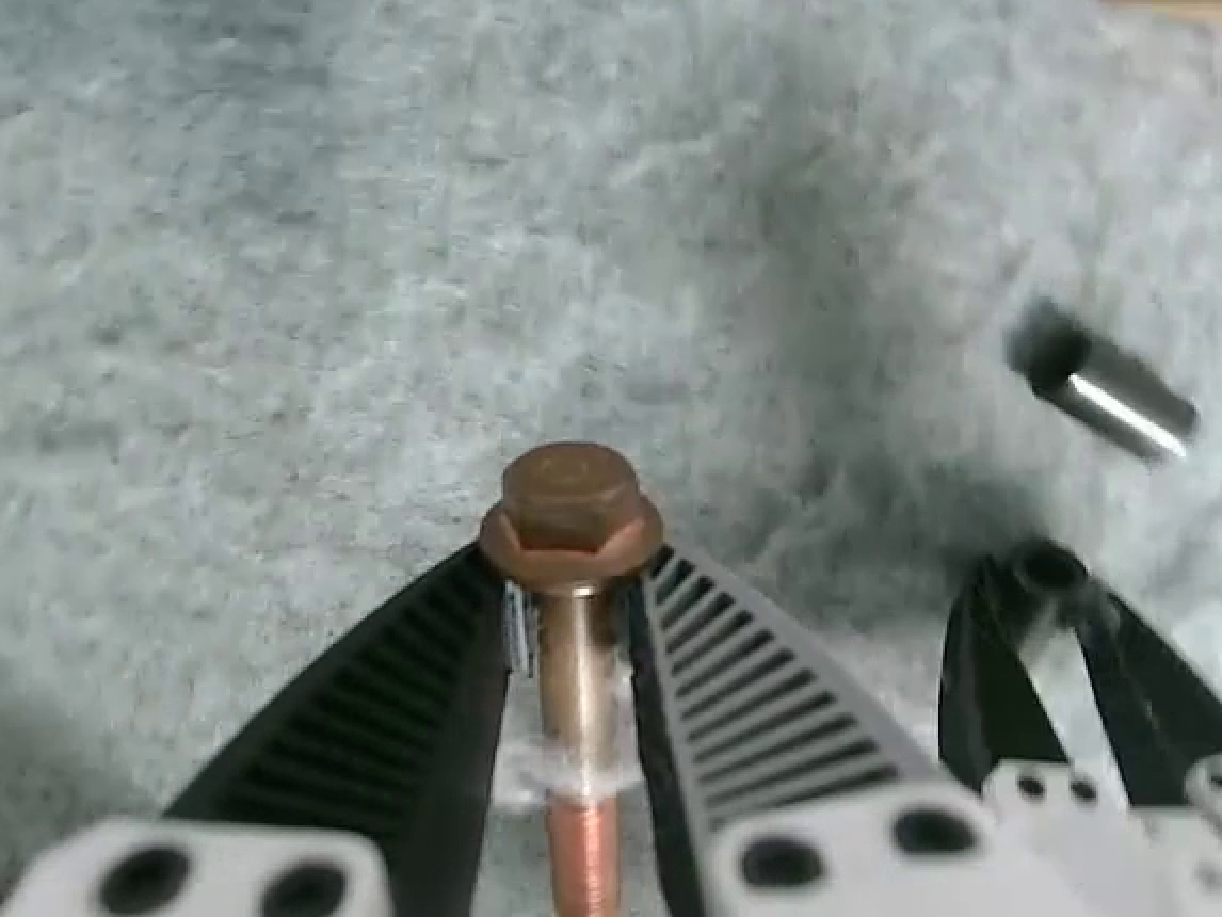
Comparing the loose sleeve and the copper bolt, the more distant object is the loose sleeve.
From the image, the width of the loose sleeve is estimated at 2 cm.
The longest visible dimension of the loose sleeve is 5 cm.
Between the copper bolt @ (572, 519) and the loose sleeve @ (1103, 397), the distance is 16 cm.
